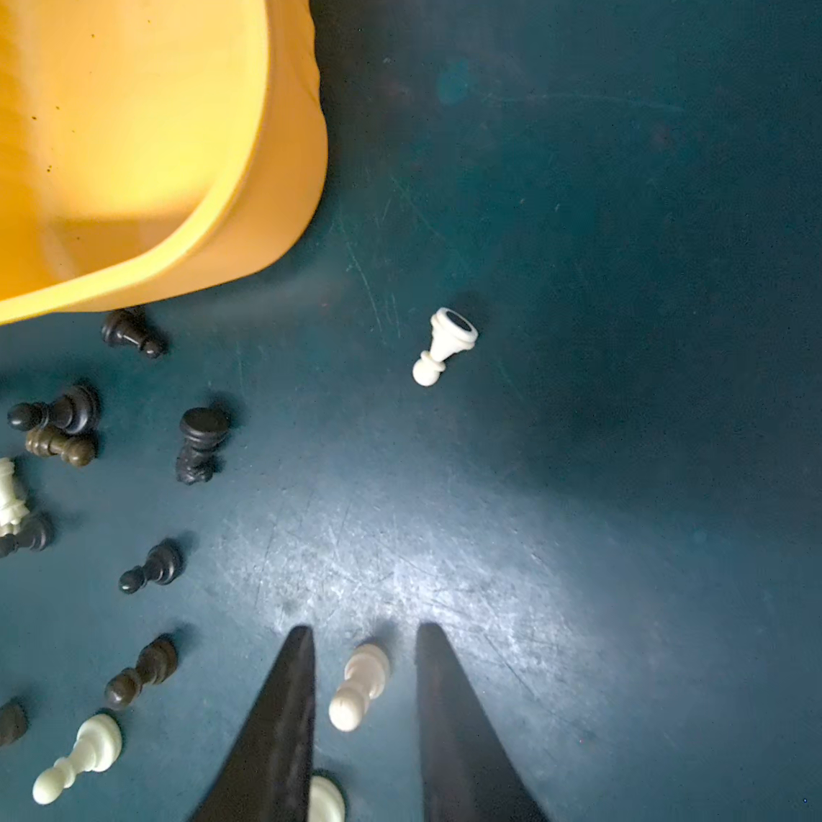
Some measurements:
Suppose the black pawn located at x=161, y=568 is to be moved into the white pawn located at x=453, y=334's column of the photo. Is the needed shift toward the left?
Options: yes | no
no
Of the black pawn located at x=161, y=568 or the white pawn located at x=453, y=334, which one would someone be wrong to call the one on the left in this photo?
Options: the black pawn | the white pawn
the white pawn
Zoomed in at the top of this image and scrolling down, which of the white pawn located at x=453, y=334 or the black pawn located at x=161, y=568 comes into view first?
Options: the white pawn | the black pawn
the white pawn
